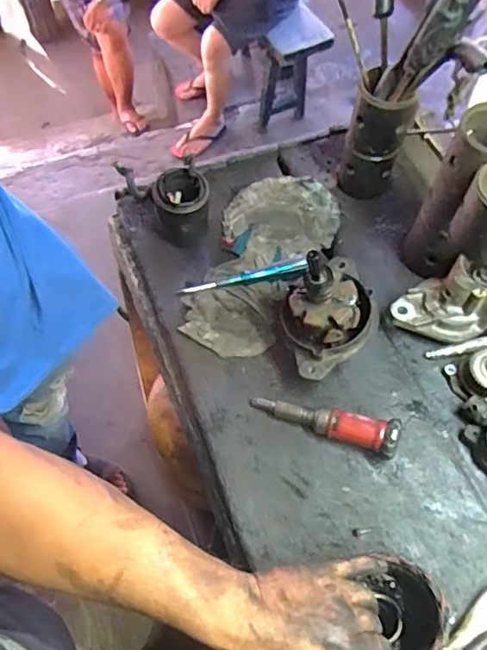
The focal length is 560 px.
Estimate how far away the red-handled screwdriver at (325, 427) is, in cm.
70.1
